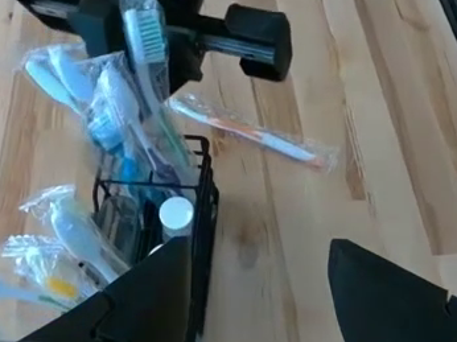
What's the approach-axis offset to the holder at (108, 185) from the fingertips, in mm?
175 mm more.
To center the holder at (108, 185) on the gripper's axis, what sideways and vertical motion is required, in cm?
It's 8.7 cm to the left and 4.0 cm down in the gripper's frame.
